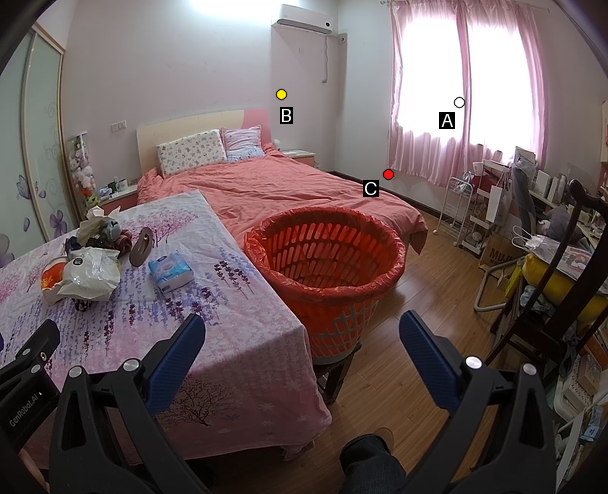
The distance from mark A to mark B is 6.6 feet.
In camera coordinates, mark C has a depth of 8.7 feet.
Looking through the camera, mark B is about 7.9 feet away.
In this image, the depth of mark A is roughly 5.0 feet.
